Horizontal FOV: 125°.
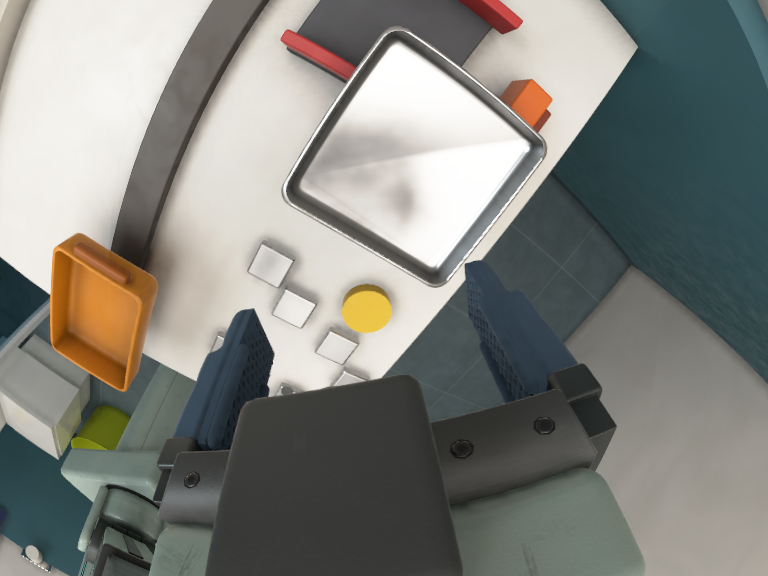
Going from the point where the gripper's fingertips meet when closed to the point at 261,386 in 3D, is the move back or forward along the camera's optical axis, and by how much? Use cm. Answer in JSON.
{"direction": "back", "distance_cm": 2.0}

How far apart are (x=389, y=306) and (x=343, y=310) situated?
44mm

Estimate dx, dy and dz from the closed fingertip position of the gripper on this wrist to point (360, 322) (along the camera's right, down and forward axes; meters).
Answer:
(-0.013, 0.023, 0.183)

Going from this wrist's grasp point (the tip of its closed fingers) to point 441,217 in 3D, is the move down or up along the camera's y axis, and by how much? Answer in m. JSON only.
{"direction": "up", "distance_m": 0.056}

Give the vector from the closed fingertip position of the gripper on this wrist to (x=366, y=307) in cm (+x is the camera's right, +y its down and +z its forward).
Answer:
(-0.7, 0.8, 17.5)

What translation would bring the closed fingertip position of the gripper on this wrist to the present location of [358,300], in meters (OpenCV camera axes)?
(-0.014, 0.001, 0.171)

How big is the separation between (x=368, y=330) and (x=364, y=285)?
4.6 centimetres

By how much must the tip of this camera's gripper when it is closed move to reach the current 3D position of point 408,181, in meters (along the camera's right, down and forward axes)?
(0.024, -0.076, 0.051)

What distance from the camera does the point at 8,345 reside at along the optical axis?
0.578m

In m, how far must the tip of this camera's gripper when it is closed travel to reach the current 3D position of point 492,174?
0.126

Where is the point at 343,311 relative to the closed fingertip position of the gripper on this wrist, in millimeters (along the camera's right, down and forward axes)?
(-29, 12, 175)

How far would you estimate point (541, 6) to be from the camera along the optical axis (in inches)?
8.52

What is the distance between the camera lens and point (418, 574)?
2.8cm

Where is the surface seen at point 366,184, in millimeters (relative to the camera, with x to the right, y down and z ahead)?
(-11, -63, 207)

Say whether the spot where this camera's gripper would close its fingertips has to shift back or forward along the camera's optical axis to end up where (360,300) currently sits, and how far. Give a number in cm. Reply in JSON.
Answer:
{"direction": "forward", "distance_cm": 17.1}

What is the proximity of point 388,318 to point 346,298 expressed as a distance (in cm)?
4.6

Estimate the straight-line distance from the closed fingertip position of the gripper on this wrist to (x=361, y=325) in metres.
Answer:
0.187

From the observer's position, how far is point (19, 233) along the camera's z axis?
10.23 inches

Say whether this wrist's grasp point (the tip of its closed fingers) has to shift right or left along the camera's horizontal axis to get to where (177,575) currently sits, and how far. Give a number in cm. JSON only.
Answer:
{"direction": "left", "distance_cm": 3.0}

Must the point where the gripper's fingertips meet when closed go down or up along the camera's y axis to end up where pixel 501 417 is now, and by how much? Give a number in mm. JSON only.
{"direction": "down", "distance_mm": 17}
